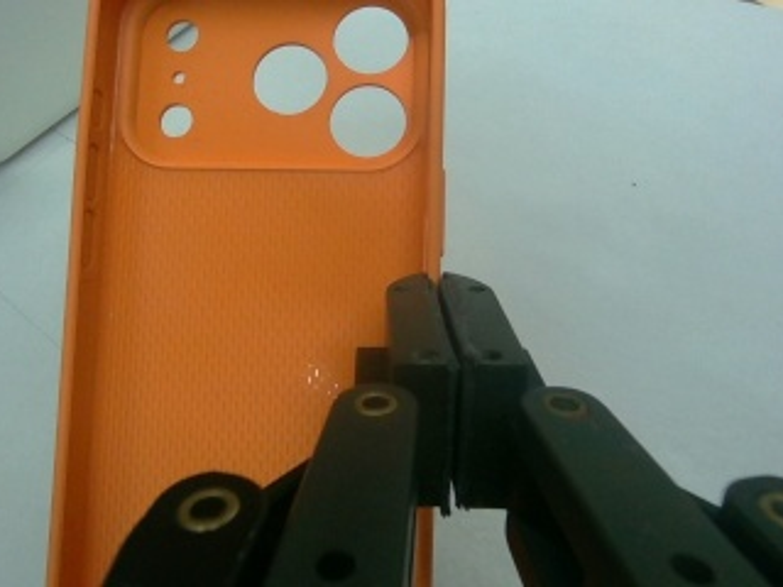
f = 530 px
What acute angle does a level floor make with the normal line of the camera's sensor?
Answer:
58 degrees.
